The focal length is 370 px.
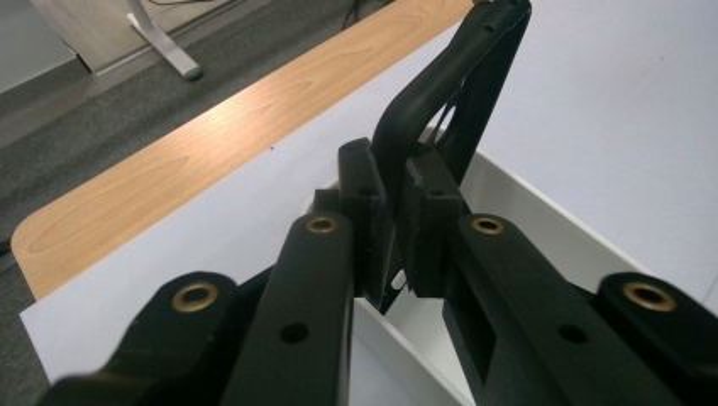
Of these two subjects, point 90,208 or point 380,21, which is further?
point 380,21

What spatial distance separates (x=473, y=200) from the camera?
206mm

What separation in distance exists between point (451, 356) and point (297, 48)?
57.13 inches

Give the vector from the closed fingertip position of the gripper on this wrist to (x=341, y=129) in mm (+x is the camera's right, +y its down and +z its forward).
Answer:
(-20, -59, 209)

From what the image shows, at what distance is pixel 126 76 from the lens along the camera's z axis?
136.9cm

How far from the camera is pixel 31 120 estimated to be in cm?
125.5

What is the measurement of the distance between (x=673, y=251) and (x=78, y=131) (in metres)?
1.546

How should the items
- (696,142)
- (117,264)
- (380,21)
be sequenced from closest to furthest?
(117,264)
(696,142)
(380,21)

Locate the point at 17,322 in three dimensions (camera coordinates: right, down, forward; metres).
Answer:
(-0.851, 0.297, 0.911)

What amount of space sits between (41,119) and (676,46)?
1.677 metres

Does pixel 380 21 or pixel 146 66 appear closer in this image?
pixel 380 21

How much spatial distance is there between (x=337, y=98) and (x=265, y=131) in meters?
0.080

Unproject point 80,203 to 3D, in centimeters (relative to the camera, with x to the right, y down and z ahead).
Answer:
(-23.6, 0.0, 30.8)

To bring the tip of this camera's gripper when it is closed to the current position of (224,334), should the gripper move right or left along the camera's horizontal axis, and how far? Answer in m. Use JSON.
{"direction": "left", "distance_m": 0.027}

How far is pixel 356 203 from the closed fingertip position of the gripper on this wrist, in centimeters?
2.1

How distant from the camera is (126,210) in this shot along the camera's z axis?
304 millimetres

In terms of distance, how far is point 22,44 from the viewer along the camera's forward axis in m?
1.201

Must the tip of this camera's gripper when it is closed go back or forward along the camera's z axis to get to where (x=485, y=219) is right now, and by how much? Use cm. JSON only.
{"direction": "back", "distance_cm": 2.5}

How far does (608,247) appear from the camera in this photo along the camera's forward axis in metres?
0.155

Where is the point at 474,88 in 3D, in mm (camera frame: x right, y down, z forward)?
(42, -41, 132)

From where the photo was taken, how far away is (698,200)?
0.274 m

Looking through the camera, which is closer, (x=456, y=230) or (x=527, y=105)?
(x=456, y=230)

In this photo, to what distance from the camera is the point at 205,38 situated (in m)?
1.492

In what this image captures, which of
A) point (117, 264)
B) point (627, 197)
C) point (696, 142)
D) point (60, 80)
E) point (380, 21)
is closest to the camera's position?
point (117, 264)

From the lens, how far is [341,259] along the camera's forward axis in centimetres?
7.2

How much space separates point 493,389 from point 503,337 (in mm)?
13

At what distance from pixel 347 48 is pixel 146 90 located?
1220 millimetres
